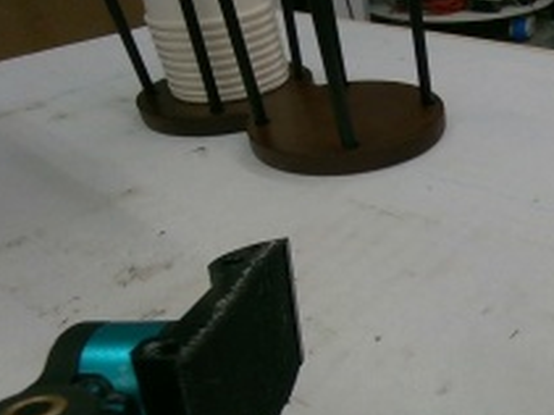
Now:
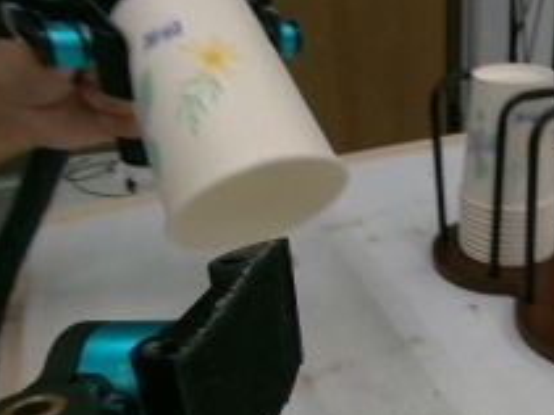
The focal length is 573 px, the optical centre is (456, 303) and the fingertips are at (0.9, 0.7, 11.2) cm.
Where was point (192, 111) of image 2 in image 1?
out of view
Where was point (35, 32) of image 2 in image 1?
out of view
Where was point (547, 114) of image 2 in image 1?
out of view
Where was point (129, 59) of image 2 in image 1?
out of view
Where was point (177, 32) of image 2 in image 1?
out of view
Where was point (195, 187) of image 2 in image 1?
out of view
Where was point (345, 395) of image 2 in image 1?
[32, 264]
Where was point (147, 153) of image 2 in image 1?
out of view
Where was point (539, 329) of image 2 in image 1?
[278, 144]
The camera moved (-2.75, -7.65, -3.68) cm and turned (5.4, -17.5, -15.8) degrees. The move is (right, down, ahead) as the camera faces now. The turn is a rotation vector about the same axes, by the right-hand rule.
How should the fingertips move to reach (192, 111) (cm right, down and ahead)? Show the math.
Match in image 1: out of view, so can't triangulate
Depth ≈ 18.2 cm
Right of the camera = (x - centre x) × depth / focal length = (192 - 456) × 18.2 / 573 = -8.4 cm
Down from the camera = (y - centre y) × depth / focal length = (111 - 303) × 18.2 / 573 = -6.1 cm
From the fingertips = (right, down, depth) - fingertips = (-8.4, -6.1, 18.2) - (0.9, 0.7, 11.2) = (-9.3, -6.8, 7.0) cm
If I closed now, would that point be between the fingertips? no
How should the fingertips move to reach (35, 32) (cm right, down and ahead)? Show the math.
Match in image 1: out of view, so can't triangulate
Depth ≈ 20.0 cm
Right of the camera ≈ -14.9 cm
Down from the camera ≈ -9.6 cm
From the fingertips = (right, down, depth) - fingertips = (-14.9, -9.6, 20.0) - (0.9, 0.7, 11.2) = (-15.8, -10.3, 8.8) cm
If I closed now, would that point be between the fingertips? no
